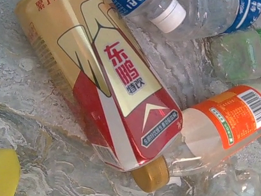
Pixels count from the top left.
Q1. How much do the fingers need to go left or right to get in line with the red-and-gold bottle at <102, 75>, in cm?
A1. From here, 2.5 centimeters to the left.

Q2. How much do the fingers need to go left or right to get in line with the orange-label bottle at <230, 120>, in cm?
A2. From here, 8.2 centimeters to the right.

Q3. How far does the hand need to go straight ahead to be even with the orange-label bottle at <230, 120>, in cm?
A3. About 11.8 centimeters, forward only.

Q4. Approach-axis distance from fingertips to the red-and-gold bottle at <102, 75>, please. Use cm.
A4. 7.5 centimeters more.

